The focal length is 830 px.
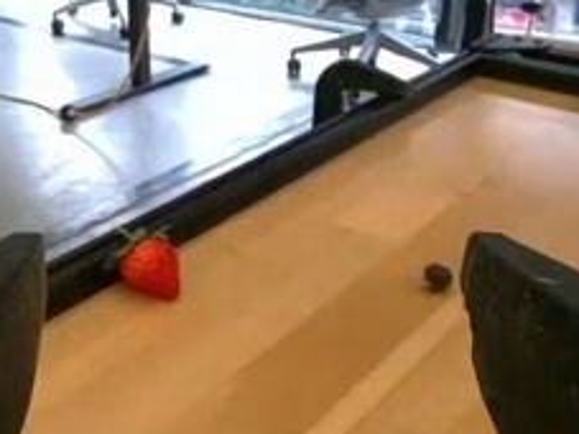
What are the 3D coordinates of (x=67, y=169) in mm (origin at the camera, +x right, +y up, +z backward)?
(-659, 139, -2377)

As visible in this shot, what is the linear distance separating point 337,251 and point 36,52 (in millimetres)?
3121

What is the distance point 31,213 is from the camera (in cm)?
212.2

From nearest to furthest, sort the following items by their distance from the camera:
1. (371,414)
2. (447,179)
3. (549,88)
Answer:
(371,414), (447,179), (549,88)

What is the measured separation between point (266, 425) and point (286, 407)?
0.01 metres

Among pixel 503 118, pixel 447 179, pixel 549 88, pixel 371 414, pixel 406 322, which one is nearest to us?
pixel 371 414

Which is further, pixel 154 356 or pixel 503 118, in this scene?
pixel 503 118

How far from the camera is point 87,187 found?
2277 millimetres

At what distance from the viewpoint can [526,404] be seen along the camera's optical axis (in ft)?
0.32

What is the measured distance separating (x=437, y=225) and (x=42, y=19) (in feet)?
11.92

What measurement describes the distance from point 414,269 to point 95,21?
344.7 centimetres

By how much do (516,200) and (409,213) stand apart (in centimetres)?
7.7

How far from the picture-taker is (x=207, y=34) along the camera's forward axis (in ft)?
11.84

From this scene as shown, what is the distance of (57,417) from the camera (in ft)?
1.11

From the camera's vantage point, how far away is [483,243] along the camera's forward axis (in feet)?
0.35

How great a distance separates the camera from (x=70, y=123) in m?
2.68

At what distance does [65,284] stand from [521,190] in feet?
1.05

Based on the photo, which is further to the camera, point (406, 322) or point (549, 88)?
point (549, 88)

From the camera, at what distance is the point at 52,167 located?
237.2 centimetres

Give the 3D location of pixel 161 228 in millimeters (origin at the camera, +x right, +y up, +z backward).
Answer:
(-76, -6, -479)

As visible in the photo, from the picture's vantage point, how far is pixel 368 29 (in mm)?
3386

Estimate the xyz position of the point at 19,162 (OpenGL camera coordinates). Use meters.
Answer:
(-0.816, 0.163, -2.399)

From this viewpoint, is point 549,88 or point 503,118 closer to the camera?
point 503,118
